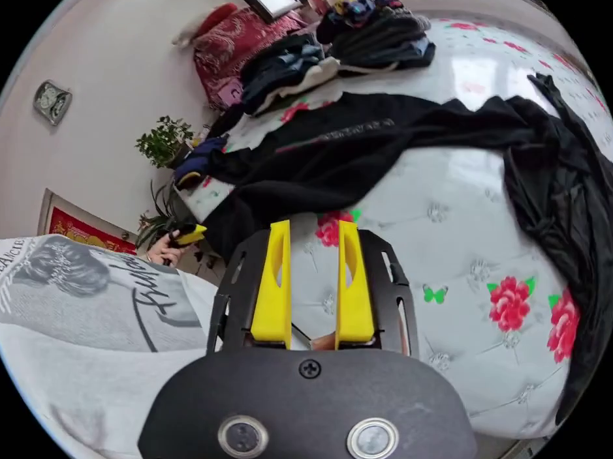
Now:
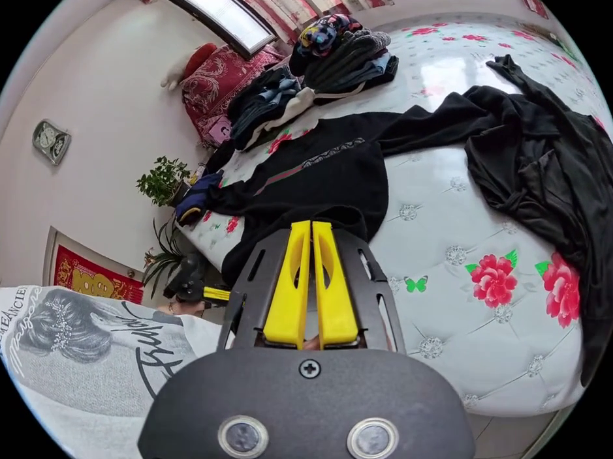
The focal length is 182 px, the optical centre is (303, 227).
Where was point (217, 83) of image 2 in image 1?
[232, 44]
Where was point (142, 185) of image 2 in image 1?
[142, 145]
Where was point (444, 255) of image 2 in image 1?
[468, 268]
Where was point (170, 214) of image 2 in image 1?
[169, 176]
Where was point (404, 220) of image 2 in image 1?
[431, 221]
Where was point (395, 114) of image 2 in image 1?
[432, 103]
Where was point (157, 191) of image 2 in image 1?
[157, 152]
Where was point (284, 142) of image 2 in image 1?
[300, 111]
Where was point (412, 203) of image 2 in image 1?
[442, 204]
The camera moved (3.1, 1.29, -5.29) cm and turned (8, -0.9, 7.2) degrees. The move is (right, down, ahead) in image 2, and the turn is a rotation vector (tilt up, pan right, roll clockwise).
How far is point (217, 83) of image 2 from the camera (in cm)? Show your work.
Match in image 1: (232, 44)
Lens distortion: too large to triangulate
Estimated depth ≈ 120.1 cm
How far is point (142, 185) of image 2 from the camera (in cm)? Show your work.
Match in image 1: (142, 145)
Lens distortion: too large to triangulate
Estimated depth ≈ 106.7 cm
